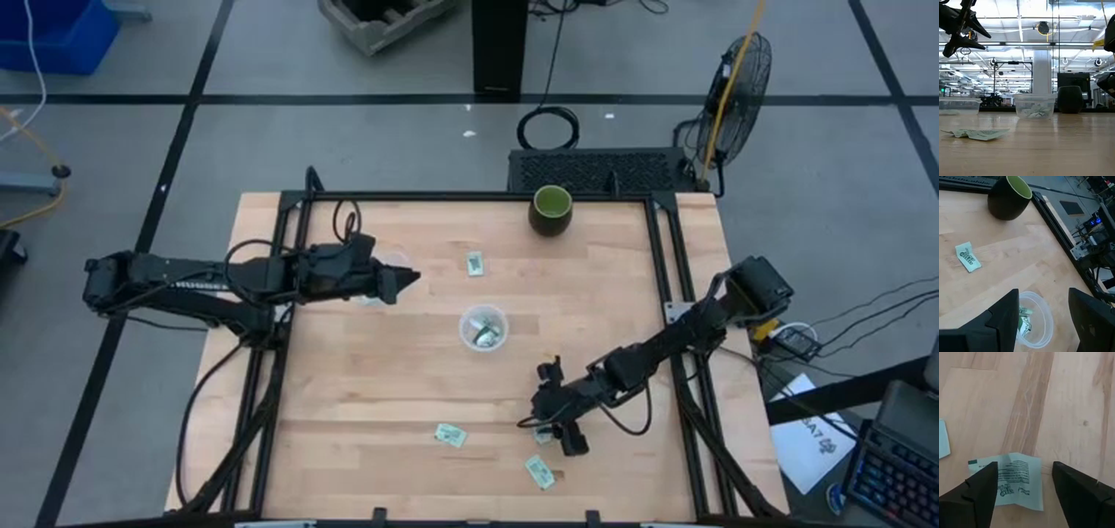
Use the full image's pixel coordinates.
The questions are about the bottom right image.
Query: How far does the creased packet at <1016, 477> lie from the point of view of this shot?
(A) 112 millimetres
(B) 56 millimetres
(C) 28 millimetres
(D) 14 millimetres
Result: A
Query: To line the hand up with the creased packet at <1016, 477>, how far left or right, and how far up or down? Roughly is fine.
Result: Left: 6 millimetres, then down: 8 millimetres
